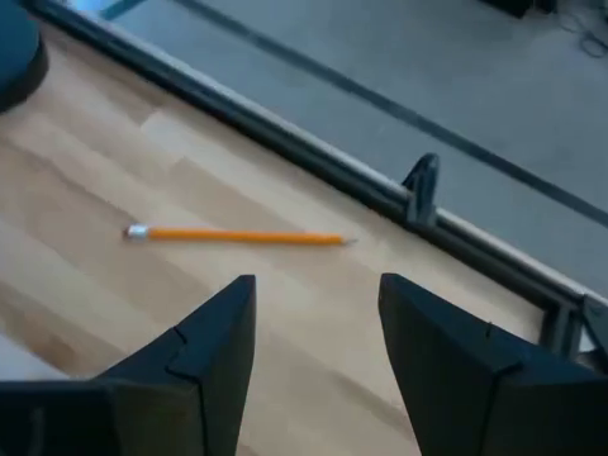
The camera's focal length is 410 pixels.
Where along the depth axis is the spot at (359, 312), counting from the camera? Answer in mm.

~326mm

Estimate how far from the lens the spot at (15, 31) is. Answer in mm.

~373mm

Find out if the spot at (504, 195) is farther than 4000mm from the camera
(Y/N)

N

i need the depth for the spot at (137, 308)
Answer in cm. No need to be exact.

~30cm

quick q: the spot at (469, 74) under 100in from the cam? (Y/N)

Y

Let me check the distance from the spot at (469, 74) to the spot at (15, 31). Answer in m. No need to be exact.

~1.99m

